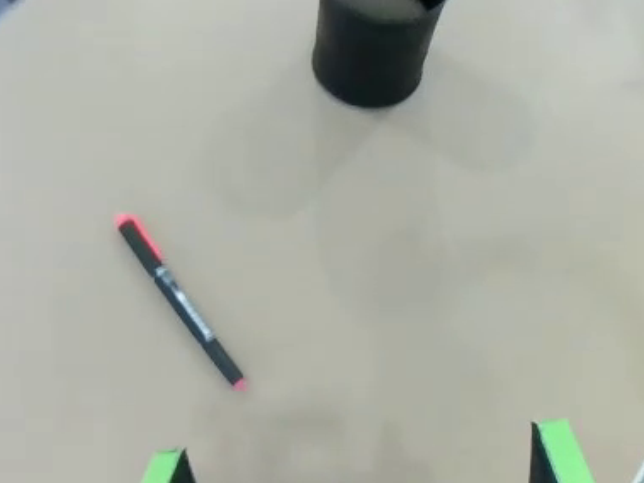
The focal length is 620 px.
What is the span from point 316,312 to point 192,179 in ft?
0.406

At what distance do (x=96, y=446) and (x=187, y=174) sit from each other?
0.189 m

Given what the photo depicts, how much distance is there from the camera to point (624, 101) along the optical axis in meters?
0.454

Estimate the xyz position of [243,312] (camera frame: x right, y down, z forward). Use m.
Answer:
(-0.049, 0.044, 0.385)

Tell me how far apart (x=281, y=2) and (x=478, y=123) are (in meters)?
0.181

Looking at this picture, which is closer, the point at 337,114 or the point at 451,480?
the point at 451,480

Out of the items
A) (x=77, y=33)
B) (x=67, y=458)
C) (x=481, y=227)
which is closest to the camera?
(x=67, y=458)

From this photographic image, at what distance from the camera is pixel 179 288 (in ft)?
1.273

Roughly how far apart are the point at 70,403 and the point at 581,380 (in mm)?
335

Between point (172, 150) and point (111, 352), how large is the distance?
14.4 cm

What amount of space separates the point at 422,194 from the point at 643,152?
0.624 feet

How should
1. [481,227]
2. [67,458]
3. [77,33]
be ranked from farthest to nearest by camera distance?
1. [77,33]
2. [481,227]
3. [67,458]

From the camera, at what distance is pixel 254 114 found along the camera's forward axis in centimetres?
43.0

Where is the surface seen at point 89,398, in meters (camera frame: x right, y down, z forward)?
(-0.148, 0.097, 0.362)

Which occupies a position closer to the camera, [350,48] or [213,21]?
[350,48]

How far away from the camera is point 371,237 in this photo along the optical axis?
15.93 inches

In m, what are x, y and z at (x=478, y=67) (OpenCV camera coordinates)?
(0.119, -0.136, 0.454)

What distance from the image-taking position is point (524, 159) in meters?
0.430

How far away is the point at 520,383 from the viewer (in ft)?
1.236

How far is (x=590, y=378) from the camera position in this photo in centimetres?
37.9

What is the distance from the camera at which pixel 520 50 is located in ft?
1.514

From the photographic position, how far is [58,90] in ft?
1.415

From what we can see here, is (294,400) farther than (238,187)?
No
